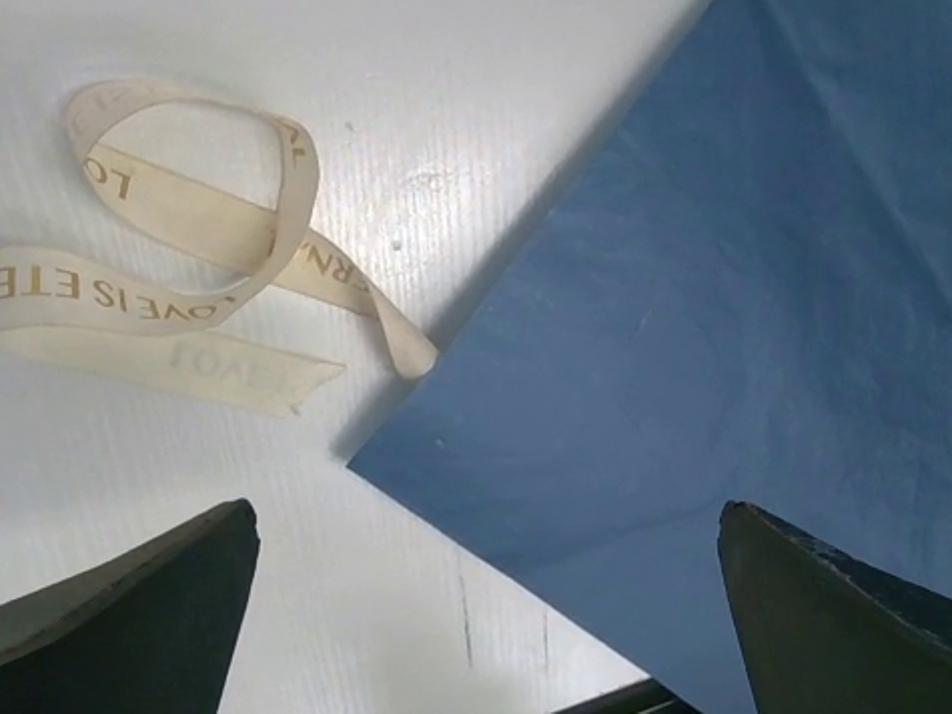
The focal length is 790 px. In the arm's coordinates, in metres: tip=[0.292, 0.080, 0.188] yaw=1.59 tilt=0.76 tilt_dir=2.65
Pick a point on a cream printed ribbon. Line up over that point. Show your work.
Cream printed ribbon: pixel (55, 307)
Spot straight below the gripper: (301, 376)
Error right in the image ≈ -0.077 m
Error up in the image ≈ 0.032 m
Image right, in the arm's axes = (cos(yaw), sin(yaw)) = (cos(1.59), sin(1.59)) = (-0.019, 1.000)
Image up, in the arm's axes = (-sin(yaw), cos(yaw)) = (-1.000, -0.019)
Move = error right × image right + error up × image up = -0.077 × (-0.019, 1.000) + 0.032 × (-1.000, -0.019) = (-0.031, -0.078) m
New position = tip + move = (0.292, 0.080) + (-0.031, -0.078) = (0.261, 0.002) m
Length of the move = √((-0.031)² + (-0.078)²) = 0.084 m
Lined up before the move (within 0.02 m)? 0.084 ≥ 0.02, so no
